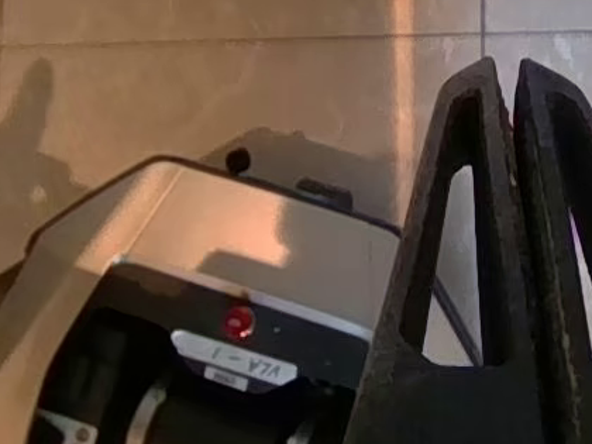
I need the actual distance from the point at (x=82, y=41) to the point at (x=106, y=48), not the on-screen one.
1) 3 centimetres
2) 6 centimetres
1)
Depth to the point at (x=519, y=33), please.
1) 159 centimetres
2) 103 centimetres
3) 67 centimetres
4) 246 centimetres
2)
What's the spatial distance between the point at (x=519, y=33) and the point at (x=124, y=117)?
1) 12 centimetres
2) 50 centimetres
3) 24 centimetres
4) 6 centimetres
2)
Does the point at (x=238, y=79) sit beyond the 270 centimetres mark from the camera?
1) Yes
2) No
2)
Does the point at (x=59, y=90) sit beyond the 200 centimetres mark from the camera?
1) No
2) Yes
1)
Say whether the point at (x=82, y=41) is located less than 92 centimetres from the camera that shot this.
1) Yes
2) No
2)
